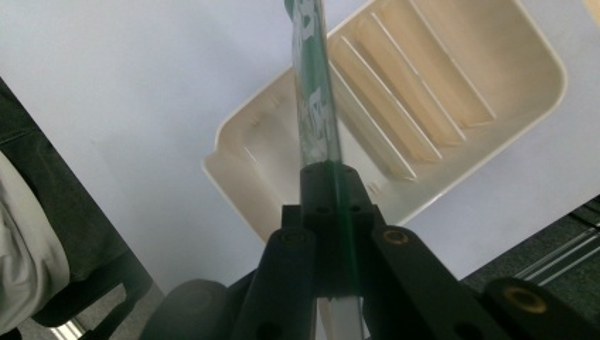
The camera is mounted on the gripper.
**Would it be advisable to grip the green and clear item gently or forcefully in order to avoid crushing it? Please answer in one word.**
Gently

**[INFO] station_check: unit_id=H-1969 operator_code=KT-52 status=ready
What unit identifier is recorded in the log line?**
H-1969

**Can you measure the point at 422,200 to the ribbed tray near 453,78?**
119 mm

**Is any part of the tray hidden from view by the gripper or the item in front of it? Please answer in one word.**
Yes

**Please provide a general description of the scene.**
A black gripper is positioned over a white surface, with a long green and clear item extending from between its jaws. Beneath it lies a cream-coloured tray with raised ridges across part of its floor. Part of a person in dark and light clothing is visible at the left edge, and a grey floor can be seen beyond the surface.

